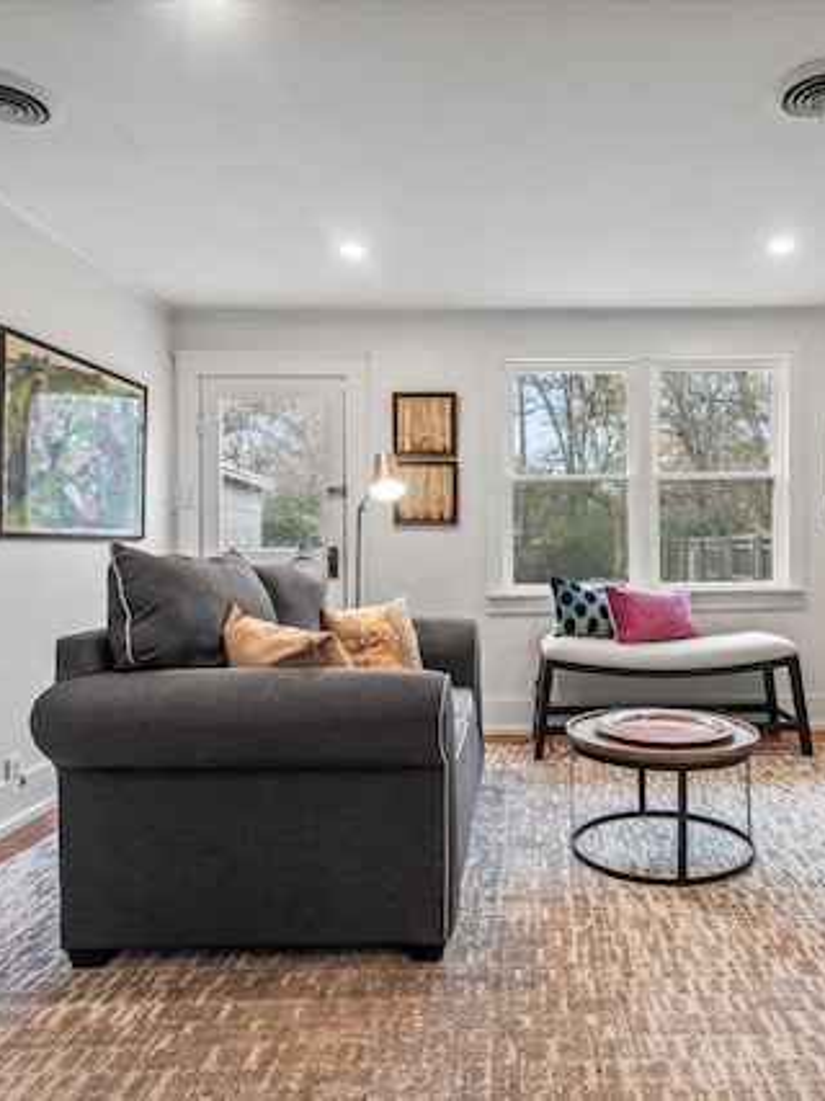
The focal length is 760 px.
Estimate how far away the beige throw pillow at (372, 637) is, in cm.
278.3
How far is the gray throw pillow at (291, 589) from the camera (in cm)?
274.3
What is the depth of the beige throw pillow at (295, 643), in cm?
205.1
